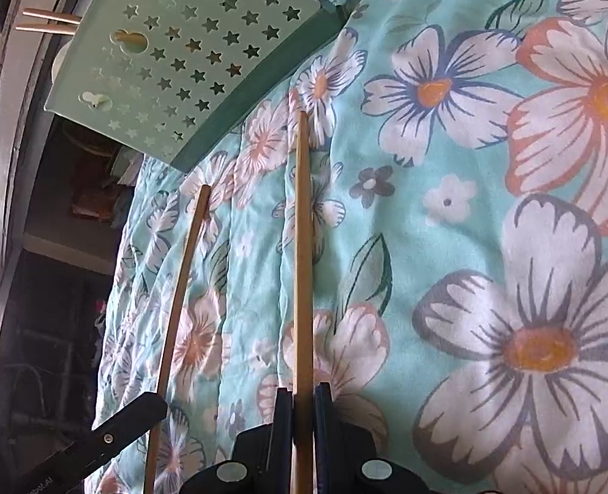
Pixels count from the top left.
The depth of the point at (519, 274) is 83mm.
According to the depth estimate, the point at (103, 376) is 341mm from the camera.
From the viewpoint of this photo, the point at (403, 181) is 125mm away.
